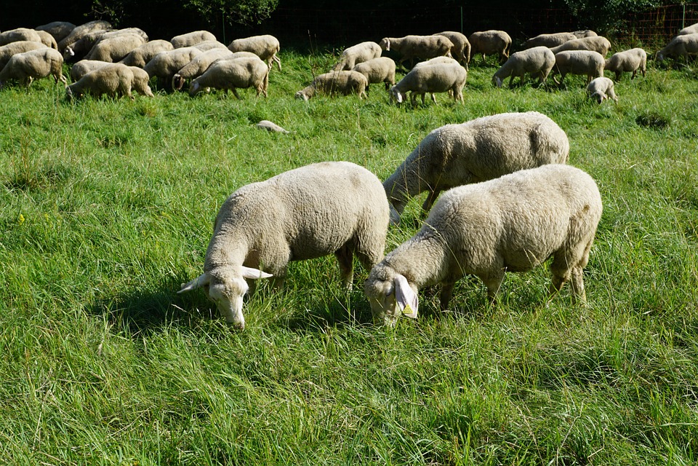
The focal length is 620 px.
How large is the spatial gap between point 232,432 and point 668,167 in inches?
232

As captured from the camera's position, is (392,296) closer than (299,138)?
Yes

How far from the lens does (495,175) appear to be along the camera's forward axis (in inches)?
245

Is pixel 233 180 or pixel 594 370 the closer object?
pixel 594 370

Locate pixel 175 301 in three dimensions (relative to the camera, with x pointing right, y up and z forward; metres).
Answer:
(-1.22, -0.48, 4.34)

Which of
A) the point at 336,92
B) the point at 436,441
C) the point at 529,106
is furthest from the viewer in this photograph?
the point at 336,92

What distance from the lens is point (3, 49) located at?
566 inches

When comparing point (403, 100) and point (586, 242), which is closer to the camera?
point (586, 242)

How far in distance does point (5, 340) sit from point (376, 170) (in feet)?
14.4

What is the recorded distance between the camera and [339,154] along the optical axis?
7.89 m

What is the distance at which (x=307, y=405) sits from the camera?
10.3 ft

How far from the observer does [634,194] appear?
6027 millimetres

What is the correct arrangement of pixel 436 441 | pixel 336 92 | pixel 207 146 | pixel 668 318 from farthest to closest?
pixel 336 92
pixel 207 146
pixel 668 318
pixel 436 441

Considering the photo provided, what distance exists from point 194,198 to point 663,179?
15.6 ft

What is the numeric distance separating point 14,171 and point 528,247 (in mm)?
5290

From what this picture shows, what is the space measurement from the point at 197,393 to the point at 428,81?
10129mm

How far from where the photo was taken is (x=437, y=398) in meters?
3.10

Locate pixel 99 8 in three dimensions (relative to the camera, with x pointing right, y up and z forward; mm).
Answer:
(-7800, 7005, 19250)

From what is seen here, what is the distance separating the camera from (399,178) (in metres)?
6.30

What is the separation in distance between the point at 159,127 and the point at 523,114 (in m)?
5.49

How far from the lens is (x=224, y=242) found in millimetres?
4234

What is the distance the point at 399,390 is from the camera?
3.30 m

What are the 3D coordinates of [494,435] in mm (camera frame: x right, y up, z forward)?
(685, -953, 2912)
